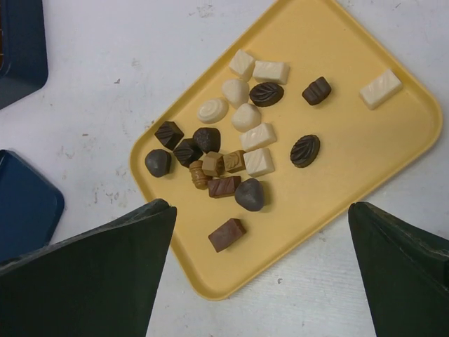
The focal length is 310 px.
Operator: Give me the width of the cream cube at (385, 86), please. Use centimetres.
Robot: 2.0 cm
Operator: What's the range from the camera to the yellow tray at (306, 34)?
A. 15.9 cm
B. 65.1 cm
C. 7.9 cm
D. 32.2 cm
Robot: D
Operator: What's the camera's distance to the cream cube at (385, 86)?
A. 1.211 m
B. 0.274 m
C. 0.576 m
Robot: B
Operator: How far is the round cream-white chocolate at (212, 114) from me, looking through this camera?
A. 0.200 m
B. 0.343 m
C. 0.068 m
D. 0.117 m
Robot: B
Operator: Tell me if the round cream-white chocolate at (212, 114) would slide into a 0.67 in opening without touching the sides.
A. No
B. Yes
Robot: A
